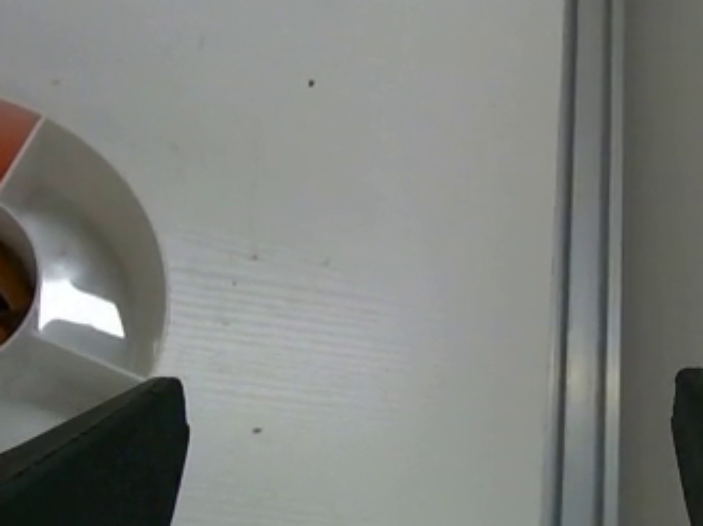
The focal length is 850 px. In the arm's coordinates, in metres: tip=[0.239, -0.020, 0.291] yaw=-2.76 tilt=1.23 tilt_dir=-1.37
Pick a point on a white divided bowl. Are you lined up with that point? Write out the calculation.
White divided bowl: pixel (43, 190)
Going straight down, the gripper lands at: (176, 489)
Error right in the picture: about -0.070 m
Error up in the picture: about 0.108 m
Picture right, in the arm's axes = (cos(yaw), sin(yaw)) = (cos(-2.76), sin(-2.76)) = (-0.928, -0.372)
Picture up, in the arm's axes = (-sin(yaw), cos(yaw)) = (0.372, -0.928)
Move = error right * picture right + error up * picture up = -0.070 * (-0.928, -0.372) + 0.108 * (0.372, -0.928) = (0.105, -0.074) m
Goal = tip + move = (0.239, -0.020) + (0.105, -0.074) = (0.344, -0.094) m
Length of the move = sqrt(0.105^2 + (-0.074)^2) = 0.128 m
Lined up (within 0.02 m)? 0.128 >= 0.02, so no
